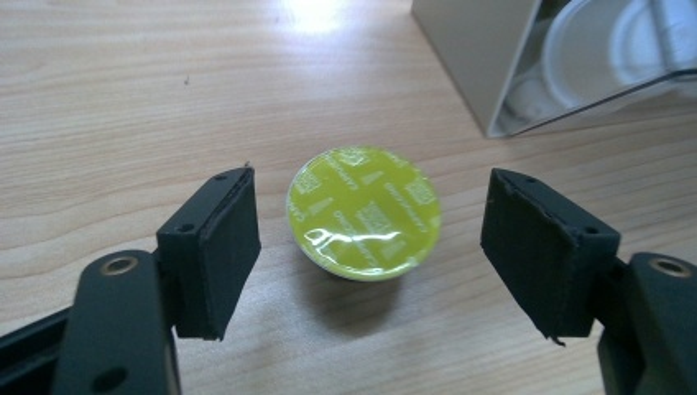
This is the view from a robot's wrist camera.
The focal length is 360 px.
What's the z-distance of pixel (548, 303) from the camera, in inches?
Roughly 3.0 in from the viewpoint.
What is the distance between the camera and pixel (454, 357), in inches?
Approximately 5.2 in.
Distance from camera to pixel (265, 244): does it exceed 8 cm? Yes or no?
yes
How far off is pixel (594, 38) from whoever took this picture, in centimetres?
13.7 cm or so.
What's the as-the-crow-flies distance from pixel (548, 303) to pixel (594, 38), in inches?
~4.6 in
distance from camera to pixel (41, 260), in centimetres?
Maybe 13.7 cm.
